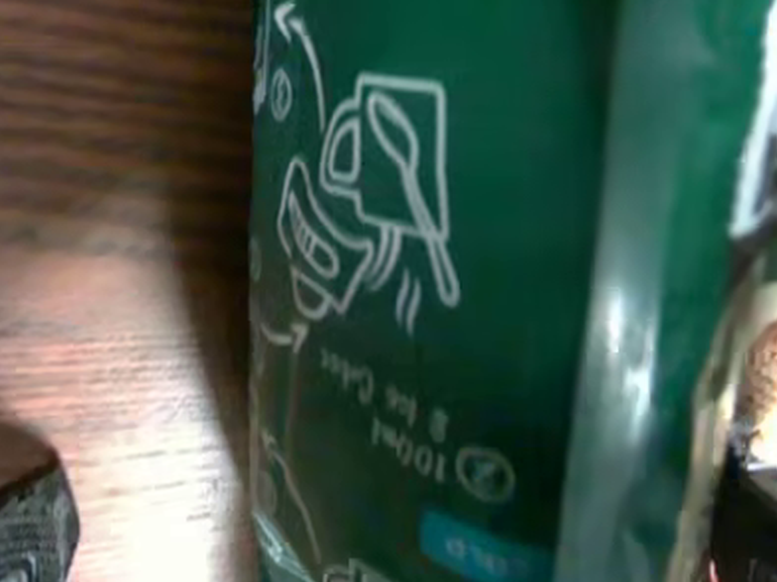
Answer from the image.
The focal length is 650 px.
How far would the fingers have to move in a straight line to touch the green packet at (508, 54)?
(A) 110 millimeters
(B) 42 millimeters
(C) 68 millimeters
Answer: (C) 68 millimeters
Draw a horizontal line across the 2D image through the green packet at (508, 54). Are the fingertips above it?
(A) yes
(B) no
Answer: (B) no
